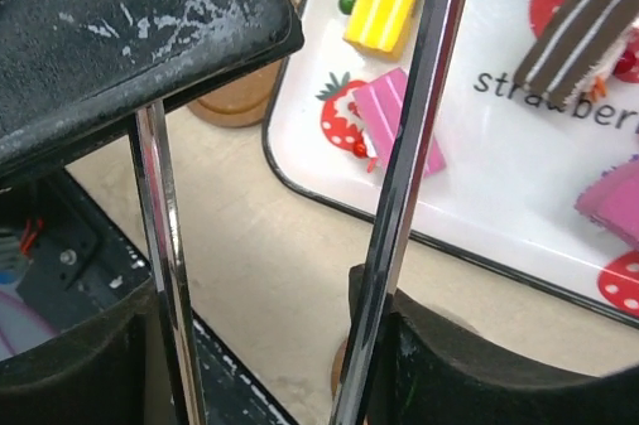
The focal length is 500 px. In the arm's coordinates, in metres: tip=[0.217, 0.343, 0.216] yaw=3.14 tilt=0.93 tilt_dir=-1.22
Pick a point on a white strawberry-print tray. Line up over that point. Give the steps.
White strawberry-print tray: at (523, 157)
Where the gripper would land: (395, 231)
Gap right in the picture ≈ 0.076 m
Gap up in the picture ≈ 0.046 m
Picture right, in the arm's axes = (cos(yaw), sin(yaw)) = (cos(3.14), sin(3.14)) = (-1.000, 0.002)
Picture up, in the arm's axes = (-sin(yaw), cos(yaw)) = (-0.002, -1.000)
Move = gap right × picture right + gap up × picture up = 0.076 × (-1.000, 0.002) + 0.046 × (-0.002, -1.000) = (-0.076, -0.046) m
Goal = tip + move = (0.217, 0.343) + (-0.076, -0.046) = (0.141, 0.297) m
Distance to move = √((-0.076)² + (-0.046)²) = 0.089 m
Lined up to begin with (within 0.02 m)? 0.089 ≥ 0.02, so no
